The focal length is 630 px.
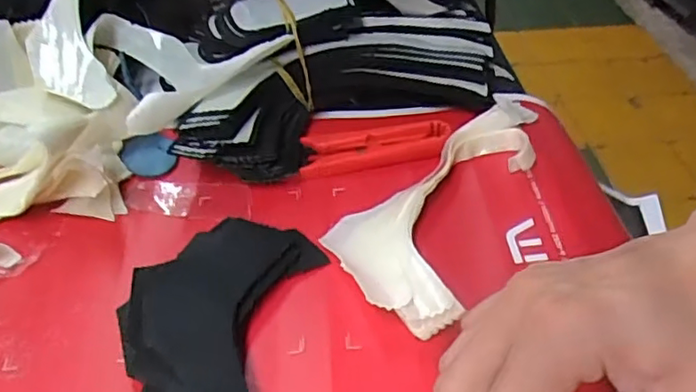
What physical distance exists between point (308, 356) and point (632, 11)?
2.552 meters

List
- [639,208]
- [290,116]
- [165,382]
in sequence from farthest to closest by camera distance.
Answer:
1. [639,208]
2. [290,116]
3. [165,382]

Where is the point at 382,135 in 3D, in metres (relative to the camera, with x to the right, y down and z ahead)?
(0.020, -0.034, 0.360)

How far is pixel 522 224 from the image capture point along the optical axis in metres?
0.314

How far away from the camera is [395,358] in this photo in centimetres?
26.6

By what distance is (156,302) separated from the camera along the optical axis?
259 mm

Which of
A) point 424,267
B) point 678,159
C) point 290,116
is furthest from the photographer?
point 678,159

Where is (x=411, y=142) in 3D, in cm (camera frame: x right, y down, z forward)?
(3.6, -3.0, 35.6)

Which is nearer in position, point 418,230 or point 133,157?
point 418,230

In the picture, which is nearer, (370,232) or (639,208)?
(370,232)

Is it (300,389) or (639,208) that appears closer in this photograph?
(300,389)

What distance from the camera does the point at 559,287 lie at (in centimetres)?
19.9

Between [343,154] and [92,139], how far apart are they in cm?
13.4

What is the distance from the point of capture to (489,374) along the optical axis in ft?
0.689

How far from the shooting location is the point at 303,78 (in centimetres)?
35.6

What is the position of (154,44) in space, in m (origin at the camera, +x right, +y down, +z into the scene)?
(-0.116, -0.091, 0.378)

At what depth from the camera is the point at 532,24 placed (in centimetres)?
246.8

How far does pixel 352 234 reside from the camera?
0.994ft

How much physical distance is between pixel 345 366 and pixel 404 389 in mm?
26

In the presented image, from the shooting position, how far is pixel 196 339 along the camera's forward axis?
0.835 feet

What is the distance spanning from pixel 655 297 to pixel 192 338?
0.170m

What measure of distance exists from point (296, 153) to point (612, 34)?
2.006 meters

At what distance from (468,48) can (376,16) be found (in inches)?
2.51
